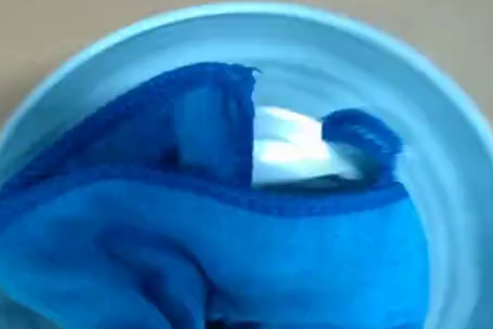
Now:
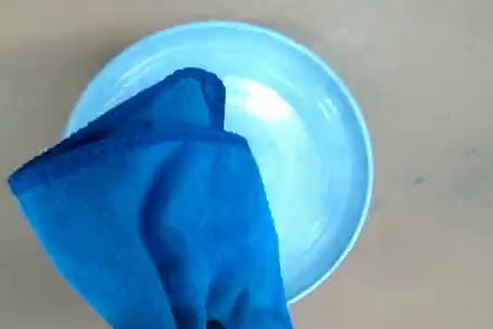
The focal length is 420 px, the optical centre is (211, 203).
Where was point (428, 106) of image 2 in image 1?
out of view
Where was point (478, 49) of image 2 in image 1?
out of view
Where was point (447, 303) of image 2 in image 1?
out of view
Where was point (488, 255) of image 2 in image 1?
out of view
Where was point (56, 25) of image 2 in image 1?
out of view
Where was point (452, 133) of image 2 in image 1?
out of view
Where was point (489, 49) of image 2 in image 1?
out of view
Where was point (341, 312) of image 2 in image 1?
out of view
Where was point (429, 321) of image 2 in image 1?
out of view
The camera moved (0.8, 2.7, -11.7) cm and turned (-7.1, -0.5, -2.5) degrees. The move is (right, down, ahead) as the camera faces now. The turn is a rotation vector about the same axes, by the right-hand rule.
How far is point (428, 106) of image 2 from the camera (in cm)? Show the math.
Same point in image 1: out of view, so can't triangulate
Depth ≈ 27.3 cm
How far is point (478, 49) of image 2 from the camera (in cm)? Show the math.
Same point in image 1: out of view, so can't triangulate
Depth ≈ 26.0 cm
